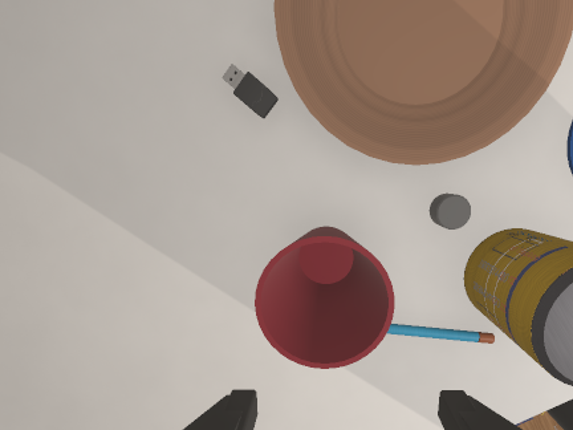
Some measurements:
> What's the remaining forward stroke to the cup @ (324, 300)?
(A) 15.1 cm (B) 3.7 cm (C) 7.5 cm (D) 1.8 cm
A
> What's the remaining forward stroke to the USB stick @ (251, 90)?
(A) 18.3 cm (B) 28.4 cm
A
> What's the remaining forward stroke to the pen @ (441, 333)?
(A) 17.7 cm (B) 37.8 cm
A
